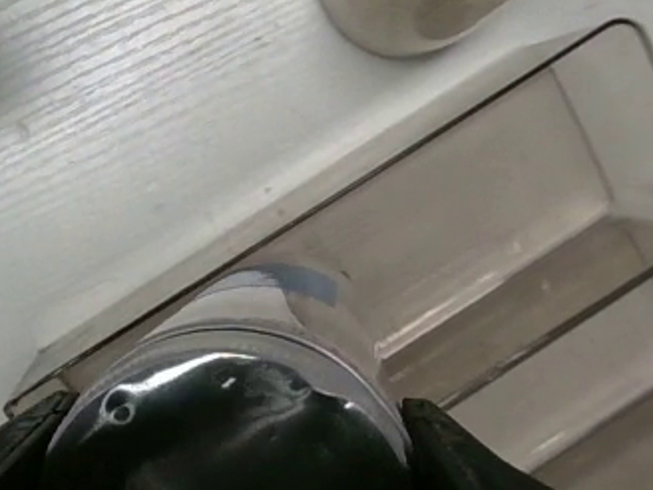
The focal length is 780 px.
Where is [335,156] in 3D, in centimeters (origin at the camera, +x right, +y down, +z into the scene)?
(0.3, -3.3, 30.0)

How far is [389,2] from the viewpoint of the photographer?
0.253m

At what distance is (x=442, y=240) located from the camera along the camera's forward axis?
12.30 inches

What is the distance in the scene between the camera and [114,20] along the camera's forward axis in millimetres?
277

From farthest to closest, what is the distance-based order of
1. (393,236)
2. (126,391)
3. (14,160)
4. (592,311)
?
(592,311)
(393,236)
(14,160)
(126,391)

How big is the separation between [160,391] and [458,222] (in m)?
0.219

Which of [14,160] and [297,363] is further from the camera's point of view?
[14,160]

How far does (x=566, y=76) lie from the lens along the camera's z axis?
1.036 ft

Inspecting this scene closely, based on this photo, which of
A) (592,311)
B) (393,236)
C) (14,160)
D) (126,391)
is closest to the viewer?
(126,391)

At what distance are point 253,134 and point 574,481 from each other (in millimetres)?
202

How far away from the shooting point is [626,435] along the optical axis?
1.120 ft

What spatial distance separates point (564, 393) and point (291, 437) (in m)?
0.249

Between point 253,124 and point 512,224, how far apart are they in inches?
4.32

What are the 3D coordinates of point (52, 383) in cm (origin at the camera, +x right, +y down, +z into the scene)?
(-8.9, 4.5, 24.5)

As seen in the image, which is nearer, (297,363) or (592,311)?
(297,363)

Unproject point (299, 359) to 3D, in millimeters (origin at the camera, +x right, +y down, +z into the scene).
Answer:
(-4, 17, 116)

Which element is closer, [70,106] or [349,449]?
[349,449]

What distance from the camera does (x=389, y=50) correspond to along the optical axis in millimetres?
291

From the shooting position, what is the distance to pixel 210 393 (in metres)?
0.109

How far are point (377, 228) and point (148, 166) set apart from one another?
9.0 cm

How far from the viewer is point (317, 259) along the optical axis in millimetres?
301

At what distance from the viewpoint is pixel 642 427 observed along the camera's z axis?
1.124 ft

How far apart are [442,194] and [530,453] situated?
11.8 cm
